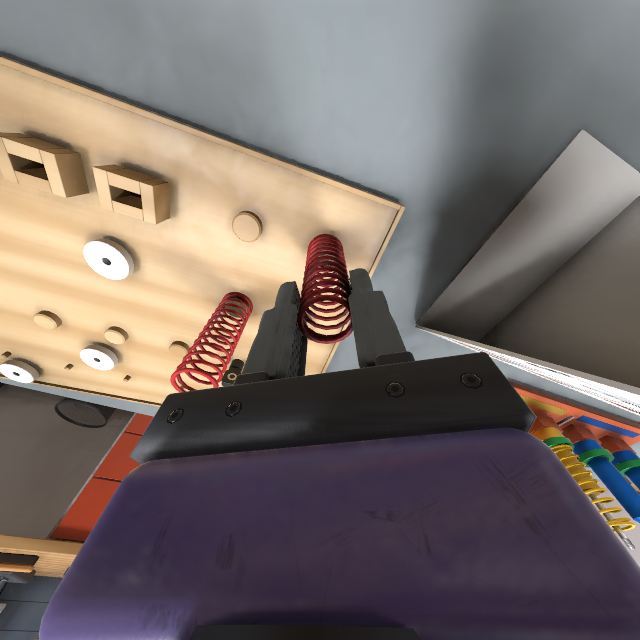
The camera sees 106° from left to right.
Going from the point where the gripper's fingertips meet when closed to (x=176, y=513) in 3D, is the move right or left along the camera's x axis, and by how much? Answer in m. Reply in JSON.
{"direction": "left", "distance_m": 0.032}

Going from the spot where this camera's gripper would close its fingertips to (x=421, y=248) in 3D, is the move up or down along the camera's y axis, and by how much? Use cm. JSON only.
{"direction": "up", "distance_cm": 5.1}

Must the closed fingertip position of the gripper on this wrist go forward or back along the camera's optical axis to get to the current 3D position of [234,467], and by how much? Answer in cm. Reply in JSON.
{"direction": "back", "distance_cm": 10.1}

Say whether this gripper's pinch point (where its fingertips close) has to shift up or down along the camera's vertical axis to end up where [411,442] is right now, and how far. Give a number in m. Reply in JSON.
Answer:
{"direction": "down", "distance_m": 0.041}

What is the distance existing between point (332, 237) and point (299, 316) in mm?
104

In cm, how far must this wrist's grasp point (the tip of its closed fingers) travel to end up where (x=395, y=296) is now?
12.8

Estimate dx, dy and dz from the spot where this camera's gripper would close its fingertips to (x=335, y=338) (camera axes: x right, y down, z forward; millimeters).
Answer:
(5, 27, -15)

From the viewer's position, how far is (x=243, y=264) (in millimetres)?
228

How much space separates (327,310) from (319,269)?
0.03m

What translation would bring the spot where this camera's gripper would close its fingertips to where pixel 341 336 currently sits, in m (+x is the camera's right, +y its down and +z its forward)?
(0.008, 0.025, -0.017)

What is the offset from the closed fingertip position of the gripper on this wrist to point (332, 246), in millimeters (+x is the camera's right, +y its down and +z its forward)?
(6, -42, 36)

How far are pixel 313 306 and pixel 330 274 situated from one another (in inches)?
1.13

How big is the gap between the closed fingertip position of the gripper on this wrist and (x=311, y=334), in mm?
30

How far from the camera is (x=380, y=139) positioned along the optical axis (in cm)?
17.7

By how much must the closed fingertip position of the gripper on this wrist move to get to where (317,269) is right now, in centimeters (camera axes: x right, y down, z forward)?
(-0.6, -1.6, -0.3)

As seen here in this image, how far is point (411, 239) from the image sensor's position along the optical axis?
8.65 inches

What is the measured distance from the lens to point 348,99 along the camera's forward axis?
0.539 feet

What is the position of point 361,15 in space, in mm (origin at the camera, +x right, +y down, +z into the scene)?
(25, -181, 142)

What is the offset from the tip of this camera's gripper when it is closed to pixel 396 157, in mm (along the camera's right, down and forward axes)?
(54, -108, 31)

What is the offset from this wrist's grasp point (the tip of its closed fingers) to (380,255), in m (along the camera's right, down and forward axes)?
(0.051, -0.042, 0.064)
